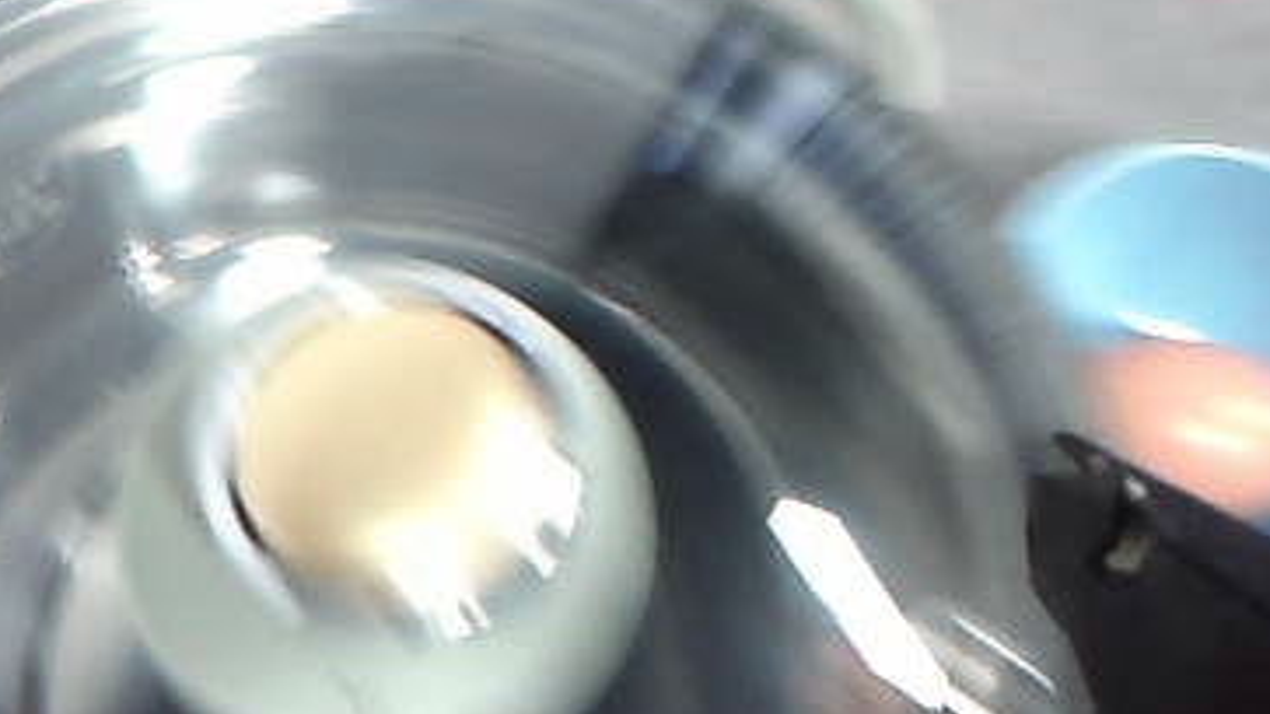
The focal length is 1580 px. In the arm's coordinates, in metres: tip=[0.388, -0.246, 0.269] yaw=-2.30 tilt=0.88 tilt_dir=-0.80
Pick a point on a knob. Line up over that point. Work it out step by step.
Knob: at (393, 537)
Going straight down, the gripper lands at: (463, 709)
Gap right in the image ≈ -0.009 m
Gap up in the image ≈ 0.015 m
Image right, in the arm's axes = (cos(yaw), sin(yaw)) = (cos(-2.30), sin(-2.30)) = (-0.666, -0.746)
Image up, in the arm's axes = (-sin(yaw), cos(yaw)) = (0.746, -0.666)
Move = gap right × image right + gap up × image up = -0.009 × (-0.666, -0.746) + 0.015 × (0.746, -0.666) = (0.017, -0.003) m
Goal = tip + move = (0.388, -0.246) + (0.017, -0.003) = (0.405, -0.249) m
Distance to move = √(0.017² + (-0.003)²) = 0.017 m
Lined up already (within 0.02 m)? 0.017 < 0.02, so yes
